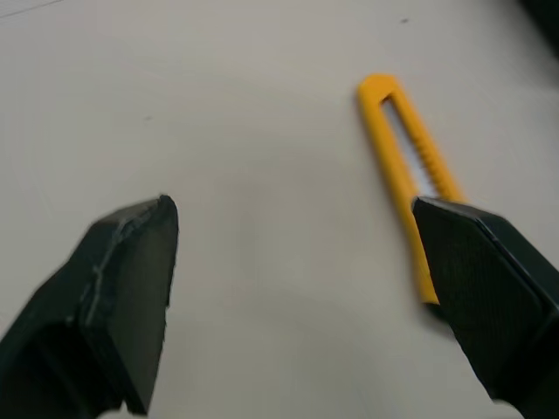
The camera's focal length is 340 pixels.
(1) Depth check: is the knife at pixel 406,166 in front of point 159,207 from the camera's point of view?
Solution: no
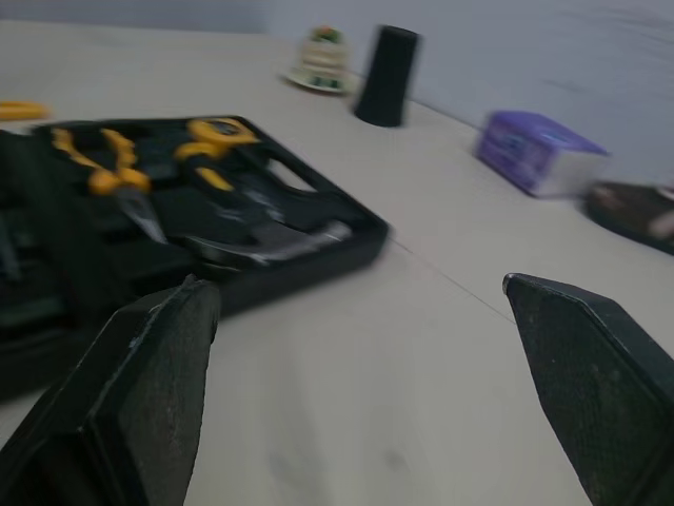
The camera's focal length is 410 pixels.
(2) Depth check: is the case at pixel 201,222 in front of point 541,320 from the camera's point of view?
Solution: no
